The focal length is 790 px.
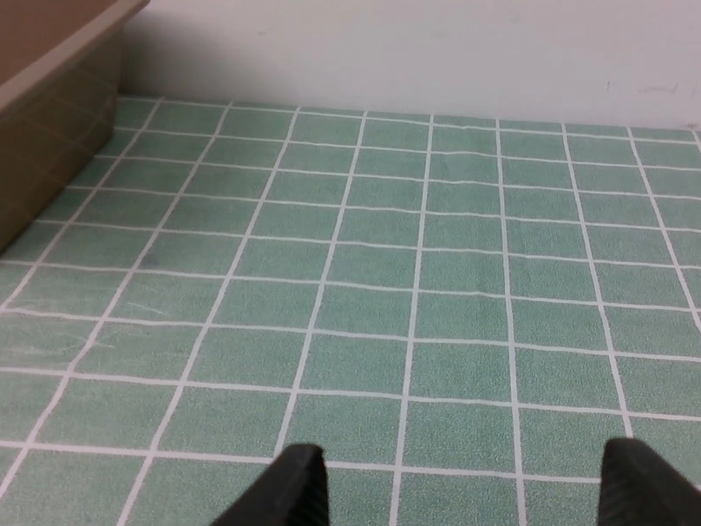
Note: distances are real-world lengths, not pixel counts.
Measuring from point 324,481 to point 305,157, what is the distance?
409mm

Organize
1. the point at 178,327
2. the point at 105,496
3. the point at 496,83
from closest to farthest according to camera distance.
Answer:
the point at 105,496 → the point at 178,327 → the point at 496,83

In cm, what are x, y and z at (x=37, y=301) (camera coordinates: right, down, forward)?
(-14.4, 1.8, 38.6)

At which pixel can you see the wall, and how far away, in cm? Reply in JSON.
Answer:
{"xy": [527, 38], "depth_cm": 54.5}

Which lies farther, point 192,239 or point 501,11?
point 501,11

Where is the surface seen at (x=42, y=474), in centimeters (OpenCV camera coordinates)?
(-11.1, 7.7, 30.0)

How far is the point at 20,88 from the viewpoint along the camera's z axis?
38.8cm

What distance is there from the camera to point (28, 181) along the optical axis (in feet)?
1.397

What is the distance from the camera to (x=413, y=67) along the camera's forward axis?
0.570m

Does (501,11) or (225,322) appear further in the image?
(501,11)

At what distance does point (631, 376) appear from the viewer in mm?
336

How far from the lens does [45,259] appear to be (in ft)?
1.357

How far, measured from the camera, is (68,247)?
423mm

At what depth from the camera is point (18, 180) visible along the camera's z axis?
415mm

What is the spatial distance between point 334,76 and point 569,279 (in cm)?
26.3

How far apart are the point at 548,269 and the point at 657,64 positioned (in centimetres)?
22.5

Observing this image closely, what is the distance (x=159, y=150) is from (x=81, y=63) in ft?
0.250

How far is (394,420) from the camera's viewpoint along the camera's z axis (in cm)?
31.7
